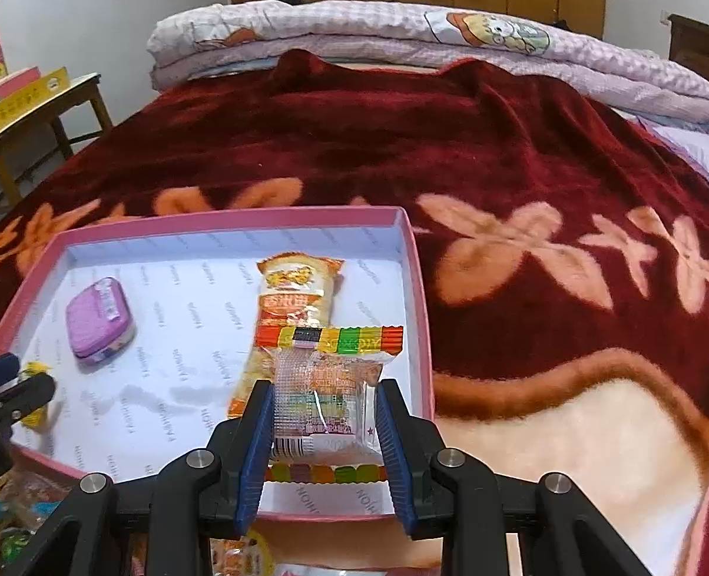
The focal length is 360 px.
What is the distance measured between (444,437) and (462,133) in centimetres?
37.9

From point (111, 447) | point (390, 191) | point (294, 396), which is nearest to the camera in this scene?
point (294, 396)

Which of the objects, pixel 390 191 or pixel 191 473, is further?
pixel 390 191

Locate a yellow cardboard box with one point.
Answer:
(17,98)

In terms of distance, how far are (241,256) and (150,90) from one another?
2237 mm

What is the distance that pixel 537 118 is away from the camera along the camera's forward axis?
1.520 ft

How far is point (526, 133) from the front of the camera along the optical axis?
15.91 inches

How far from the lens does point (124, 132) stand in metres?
0.524

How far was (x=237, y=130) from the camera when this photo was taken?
0.422 metres

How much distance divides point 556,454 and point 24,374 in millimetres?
304

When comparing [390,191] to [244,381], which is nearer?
[244,381]

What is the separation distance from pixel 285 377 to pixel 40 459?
14.1 cm

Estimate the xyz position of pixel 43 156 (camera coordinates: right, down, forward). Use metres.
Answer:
(-1.337, -0.590, 1.064)

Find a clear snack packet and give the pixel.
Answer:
(324, 396)

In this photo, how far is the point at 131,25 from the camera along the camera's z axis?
1.391 m

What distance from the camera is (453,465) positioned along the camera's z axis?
0.240 feet

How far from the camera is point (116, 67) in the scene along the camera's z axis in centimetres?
139.4

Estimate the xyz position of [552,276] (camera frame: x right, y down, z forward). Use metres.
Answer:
(0.135, -0.008, 0.221)

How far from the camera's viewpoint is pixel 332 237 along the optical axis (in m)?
0.232
